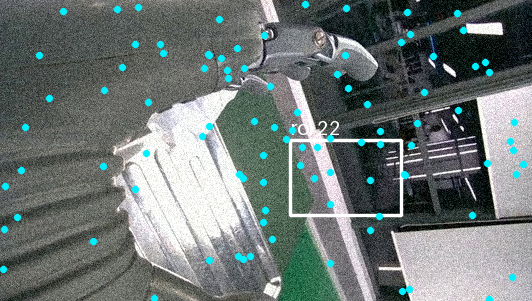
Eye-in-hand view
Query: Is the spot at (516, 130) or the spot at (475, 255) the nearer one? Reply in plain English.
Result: Checking the spot at (516, 130) against the spot at (475, 255), the one with less depth is the spot at (516, 130).
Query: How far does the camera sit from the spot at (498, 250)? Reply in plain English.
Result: From the lens, the spot at (498, 250) is about 2.75 m away.
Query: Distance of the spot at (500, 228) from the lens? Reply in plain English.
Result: The spot at (500, 228) is at a depth of 2.68 m.
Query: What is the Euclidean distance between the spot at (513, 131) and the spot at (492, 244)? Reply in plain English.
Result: Measured in 3D, the distance from the spot at (513, 131) to the spot at (492, 244) is 1.19 m.
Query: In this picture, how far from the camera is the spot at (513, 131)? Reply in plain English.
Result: In camera coordinates, the spot at (513, 131) has a depth of 2.45 m.
